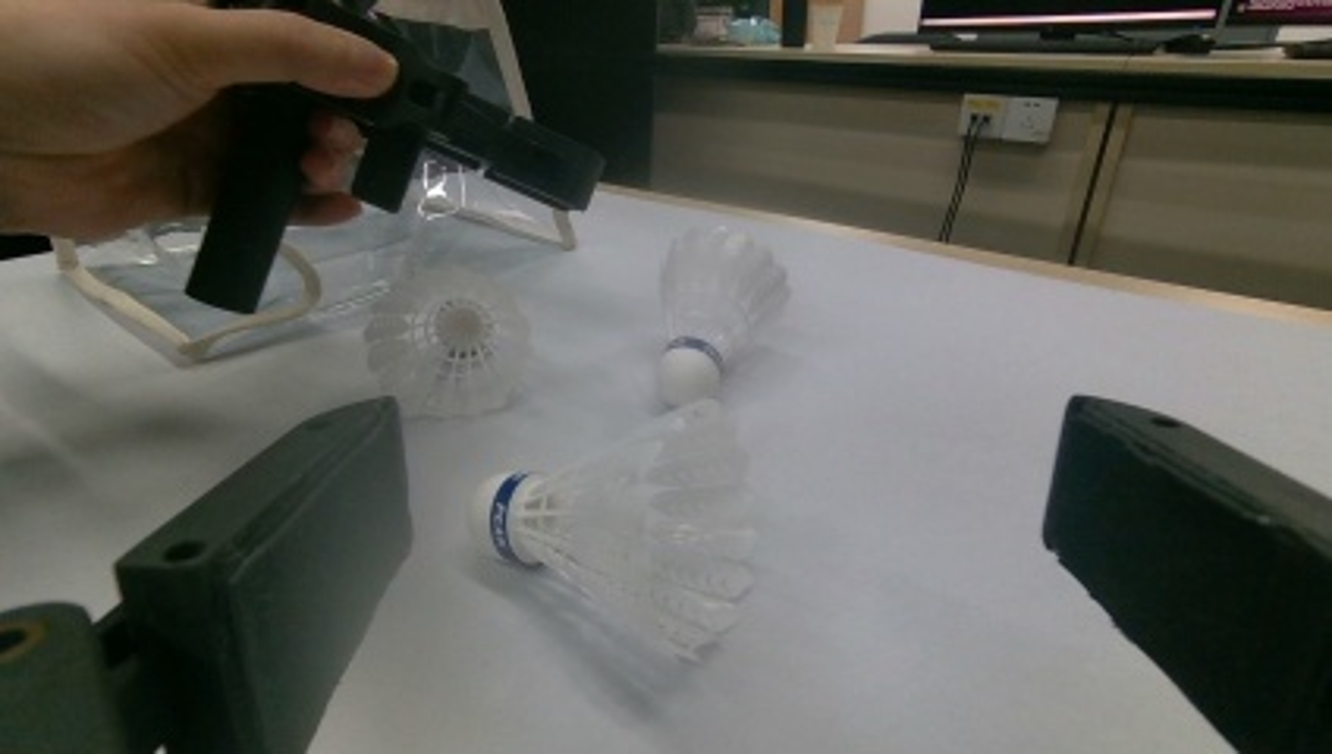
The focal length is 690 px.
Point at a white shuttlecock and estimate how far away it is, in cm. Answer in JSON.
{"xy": [724, 278], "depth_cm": 29.3}
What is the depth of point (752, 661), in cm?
17.1
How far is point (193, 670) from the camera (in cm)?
5.4
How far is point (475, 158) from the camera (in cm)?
24.7
